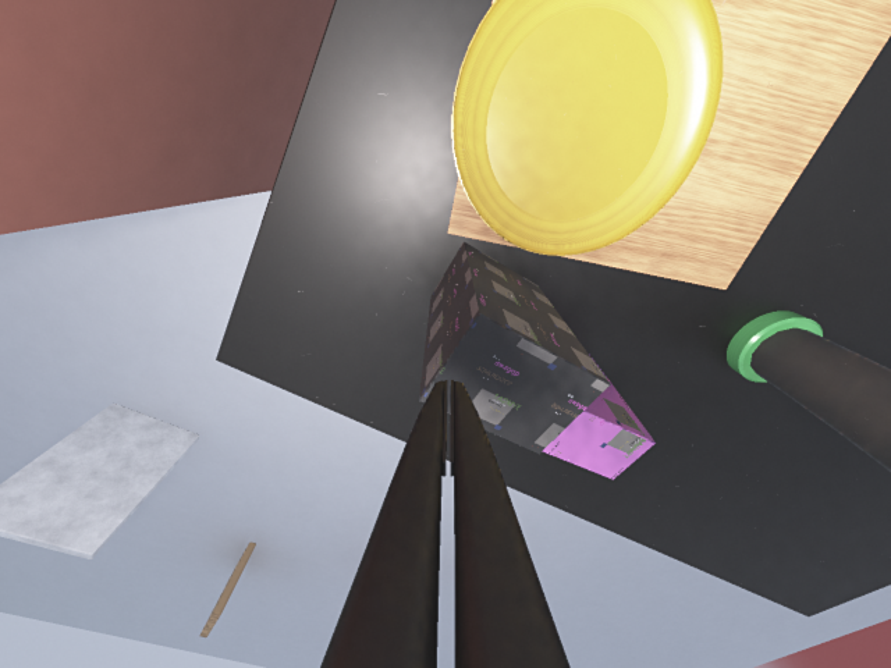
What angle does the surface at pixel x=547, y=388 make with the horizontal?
0 deg.
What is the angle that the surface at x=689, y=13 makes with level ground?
29 deg.
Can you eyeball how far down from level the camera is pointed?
62 deg.
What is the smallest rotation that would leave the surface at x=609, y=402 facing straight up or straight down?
90 deg.
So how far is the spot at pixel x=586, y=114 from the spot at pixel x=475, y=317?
236 mm.
